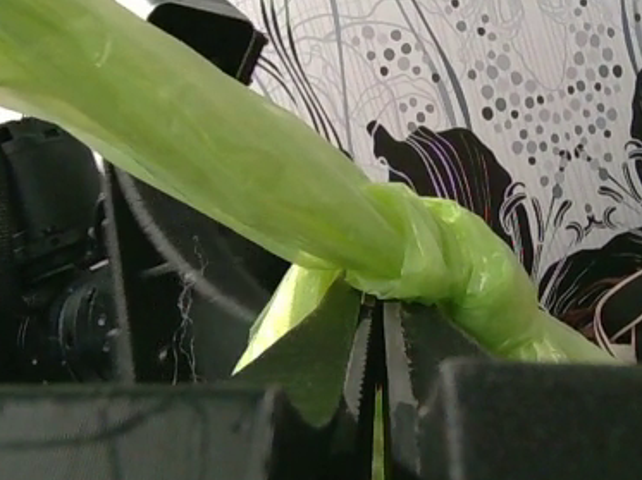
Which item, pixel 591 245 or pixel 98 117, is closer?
pixel 98 117

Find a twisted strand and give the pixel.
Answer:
(81, 43)

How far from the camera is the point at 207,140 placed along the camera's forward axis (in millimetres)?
114

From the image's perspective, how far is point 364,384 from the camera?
0.271 ft

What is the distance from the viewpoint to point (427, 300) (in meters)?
0.122

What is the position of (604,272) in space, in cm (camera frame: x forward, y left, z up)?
(78.7, -34.2, -4.0)

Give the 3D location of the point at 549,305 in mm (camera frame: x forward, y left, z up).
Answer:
(774, -269, -77)

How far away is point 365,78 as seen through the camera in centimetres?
70.7

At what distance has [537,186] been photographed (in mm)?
759

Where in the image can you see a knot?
(451, 255)

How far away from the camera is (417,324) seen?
0.327 feet

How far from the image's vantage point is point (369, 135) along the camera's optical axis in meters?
0.713

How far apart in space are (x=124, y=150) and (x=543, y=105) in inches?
28.15

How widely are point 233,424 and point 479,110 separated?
0.742m

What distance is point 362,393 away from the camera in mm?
81

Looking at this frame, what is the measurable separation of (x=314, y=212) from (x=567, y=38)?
0.733m

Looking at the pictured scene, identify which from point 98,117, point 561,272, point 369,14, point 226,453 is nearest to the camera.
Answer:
point 226,453

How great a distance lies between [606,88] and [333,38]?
340mm

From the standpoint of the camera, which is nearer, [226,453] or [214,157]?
[226,453]
